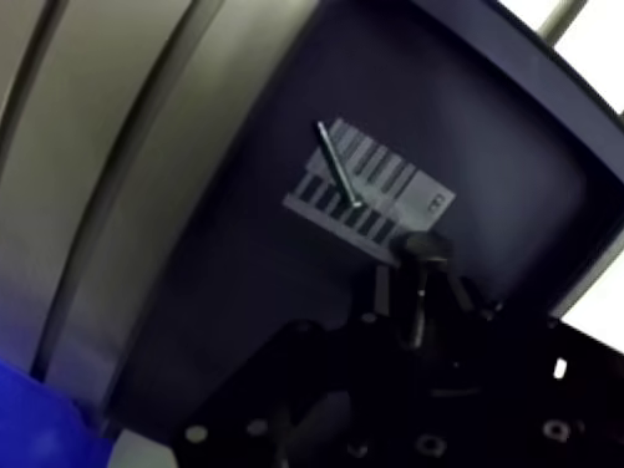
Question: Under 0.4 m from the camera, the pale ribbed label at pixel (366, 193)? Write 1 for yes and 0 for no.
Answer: 1

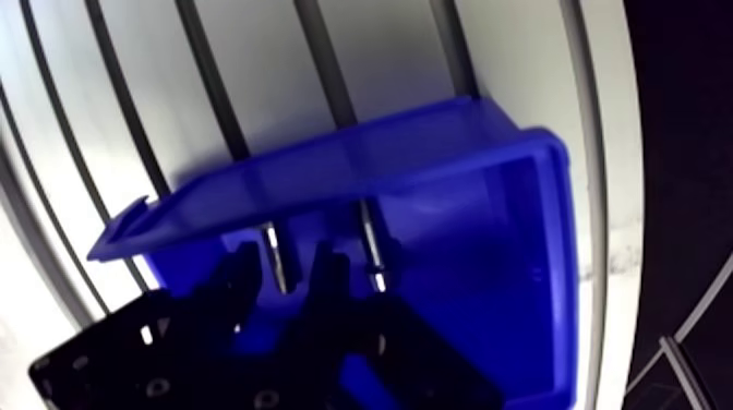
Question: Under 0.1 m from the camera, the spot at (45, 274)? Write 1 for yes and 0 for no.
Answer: 0

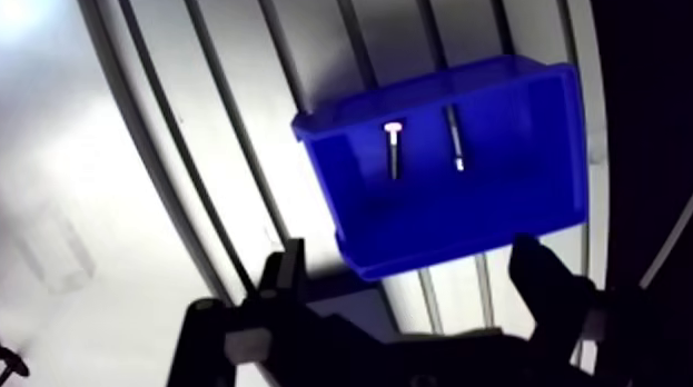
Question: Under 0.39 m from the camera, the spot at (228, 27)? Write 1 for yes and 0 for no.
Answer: 1

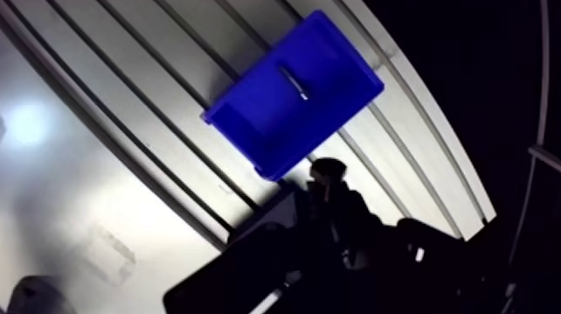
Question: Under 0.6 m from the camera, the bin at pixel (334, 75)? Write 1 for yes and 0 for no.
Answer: 1

